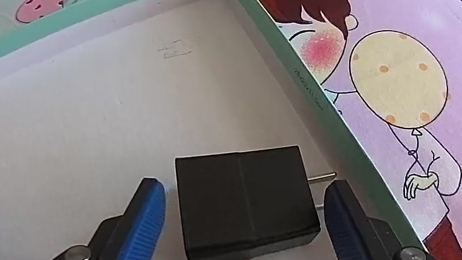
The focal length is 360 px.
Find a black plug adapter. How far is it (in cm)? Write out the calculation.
Pixel: (246, 214)
Endpoints: (180, 214), (312, 197)
Span in pixels = sqrt((312 - 180)**2 + (214 - 197)**2) = 133 px
Real span ~ 5.0 cm
Distance from the camera = focal length * real span / span in pixels = 360 * 5.0 / 133 = 13.5 cm
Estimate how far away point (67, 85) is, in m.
0.202
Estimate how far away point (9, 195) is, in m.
0.161
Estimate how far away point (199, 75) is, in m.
0.201
